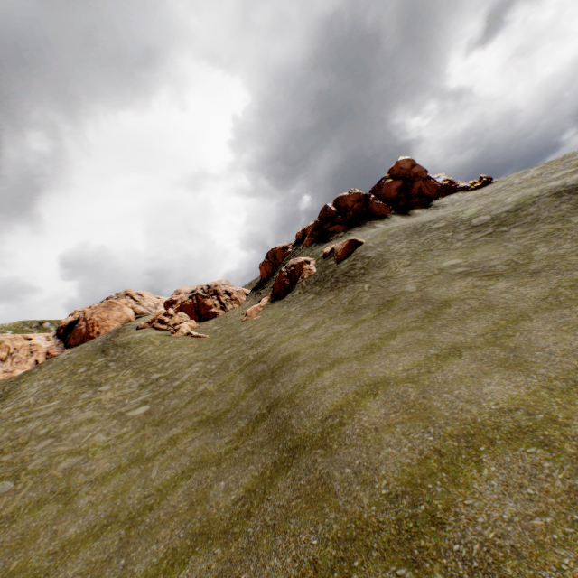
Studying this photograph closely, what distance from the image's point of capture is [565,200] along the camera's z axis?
16.7 m

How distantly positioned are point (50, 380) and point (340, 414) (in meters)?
30.3

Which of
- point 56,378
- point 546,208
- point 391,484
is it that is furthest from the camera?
point 56,378

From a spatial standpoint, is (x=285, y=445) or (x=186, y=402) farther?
(x=186, y=402)

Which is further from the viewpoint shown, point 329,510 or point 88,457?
point 88,457

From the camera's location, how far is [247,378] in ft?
49.2

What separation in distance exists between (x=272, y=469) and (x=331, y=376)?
3.82 meters

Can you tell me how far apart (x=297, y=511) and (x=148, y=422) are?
40.8 ft

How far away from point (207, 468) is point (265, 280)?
35.8 metres

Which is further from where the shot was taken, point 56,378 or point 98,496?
point 56,378

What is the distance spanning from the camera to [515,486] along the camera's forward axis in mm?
4621

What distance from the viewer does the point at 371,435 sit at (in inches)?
267

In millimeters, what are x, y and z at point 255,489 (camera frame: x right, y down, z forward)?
(-867, 5147, 7402)

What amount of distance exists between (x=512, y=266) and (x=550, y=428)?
1102 cm

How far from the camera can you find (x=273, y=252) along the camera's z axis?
45125mm

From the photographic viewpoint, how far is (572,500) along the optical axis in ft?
13.7

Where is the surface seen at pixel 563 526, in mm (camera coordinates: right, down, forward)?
(3736, 3244, 3939)

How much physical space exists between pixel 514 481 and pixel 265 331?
1820 centimetres

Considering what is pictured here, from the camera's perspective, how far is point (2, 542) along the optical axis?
32.9 ft

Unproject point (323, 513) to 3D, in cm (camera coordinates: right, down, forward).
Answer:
(69, 443, 571)

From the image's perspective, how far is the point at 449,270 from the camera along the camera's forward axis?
1630cm

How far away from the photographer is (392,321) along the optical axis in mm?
13664

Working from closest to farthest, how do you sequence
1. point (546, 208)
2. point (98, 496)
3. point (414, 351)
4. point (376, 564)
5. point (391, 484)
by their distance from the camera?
point (376, 564)
point (391, 484)
point (414, 351)
point (98, 496)
point (546, 208)
